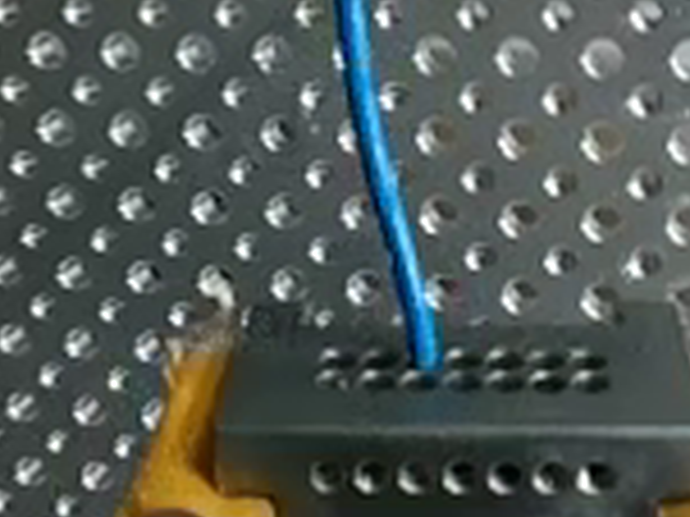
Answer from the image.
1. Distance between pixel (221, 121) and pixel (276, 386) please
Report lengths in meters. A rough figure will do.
I'd say 0.23 meters.
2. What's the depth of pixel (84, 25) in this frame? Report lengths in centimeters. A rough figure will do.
It's about 35 centimeters away.
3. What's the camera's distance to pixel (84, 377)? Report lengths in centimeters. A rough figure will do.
Somewhere near 38 centimeters.
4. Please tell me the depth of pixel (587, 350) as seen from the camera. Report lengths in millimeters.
Depth: 121 millimeters.
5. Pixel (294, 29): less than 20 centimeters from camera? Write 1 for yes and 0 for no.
0
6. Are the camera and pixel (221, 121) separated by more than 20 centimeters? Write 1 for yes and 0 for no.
1
